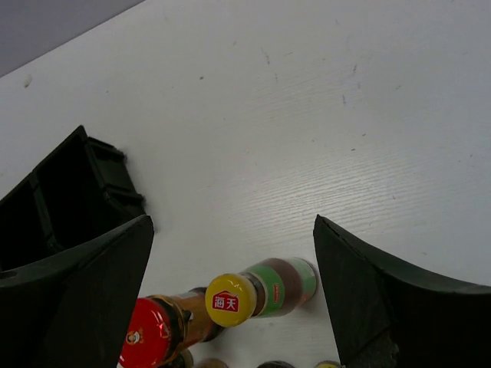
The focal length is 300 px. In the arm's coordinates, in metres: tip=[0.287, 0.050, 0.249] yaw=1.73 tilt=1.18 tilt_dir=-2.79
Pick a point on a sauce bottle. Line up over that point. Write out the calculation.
Sauce bottle: at (275, 285)
Spot straight below the gripper: (319, 248)
Gap right in the picture ≈ -0.011 m
Gap up in the picture ≈ -0.036 m
Picture right, in the arm's axes = (cos(yaw), sin(yaw)) = (cos(1.73), sin(1.73)) = (-0.159, 0.987)
Picture up, in the arm's axes = (-sin(yaw), cos(yaw)) = (-0.987, -0.159)
Move = gap right × picture right + gap up × picture up = -0.011 × (-0.159, 0.987) + (-0.036) × (-0.987, -0.159) = (0.037, -0.005) m
Target = tip + move = (0.287, 0.050) + (0.037, -0.005) = (0.324, 0.045) m
Length of the move = √(0.037² + (-0.005)²) = 0.037 m
Lined up before moving (within 0.02 m)? 0.037 ≥ 0.02, so no
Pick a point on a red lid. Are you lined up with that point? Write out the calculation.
Red lid: at (146, 345)
Spot straight below the gripper: (319, 248)
Gap right in the picture ≈ -0.135 m
Gap up in the picture ≈ -0.093 m
Picture right, in the arm's axes = (cos(yaw), sin(yaw)) = (cos(1.73), sin(1.73)) = (-0.159, 0.987)
Picture up, in the arm's axes = (-sin(yaw), cos(yaw)) = (-0.987, -0.159)
Move = gap right × picture right + gap up × picture up = -0.135 × (-0.159, 0.987) + (-0.093) × (-0.987, -0.159) = (0.113, -0.118) m
Target = tip + move = (0.287, 0.050) + (0.113, -0.118) = (0.400, -0.068) m
Length of the move = √(0.113² + (-0.118)²) = 0.163 m
Lined up (within 0.02 m)? 0.163 ≥ 0.02, so no
